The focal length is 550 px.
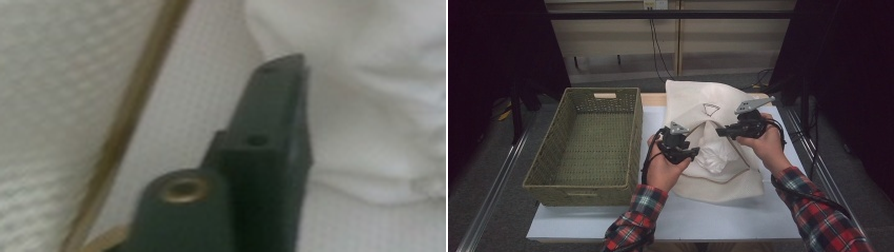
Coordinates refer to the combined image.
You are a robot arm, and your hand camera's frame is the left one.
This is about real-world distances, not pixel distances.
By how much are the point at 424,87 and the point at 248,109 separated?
0.086 metres

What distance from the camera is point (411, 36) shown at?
144 millimetres

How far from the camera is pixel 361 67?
15.3 cm

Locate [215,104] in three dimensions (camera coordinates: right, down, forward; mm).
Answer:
(-2, -9, 219)

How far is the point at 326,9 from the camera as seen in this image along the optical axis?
172mm

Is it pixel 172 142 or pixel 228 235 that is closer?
pixel 228 235

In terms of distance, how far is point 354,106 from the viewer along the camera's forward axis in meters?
0.176

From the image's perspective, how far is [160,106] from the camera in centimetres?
22.0

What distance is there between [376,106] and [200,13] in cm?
10.5

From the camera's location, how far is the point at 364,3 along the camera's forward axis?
0.156 metres

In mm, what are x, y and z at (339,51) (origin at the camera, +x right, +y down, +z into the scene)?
(35, -22, 163)

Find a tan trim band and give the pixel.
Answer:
[180,3]

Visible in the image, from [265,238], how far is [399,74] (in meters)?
0.092

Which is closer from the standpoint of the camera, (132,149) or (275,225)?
(275,225)

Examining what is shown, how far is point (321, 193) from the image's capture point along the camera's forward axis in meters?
0.195

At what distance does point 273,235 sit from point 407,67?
9.1 centimetres

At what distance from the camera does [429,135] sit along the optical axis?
162 millimetres
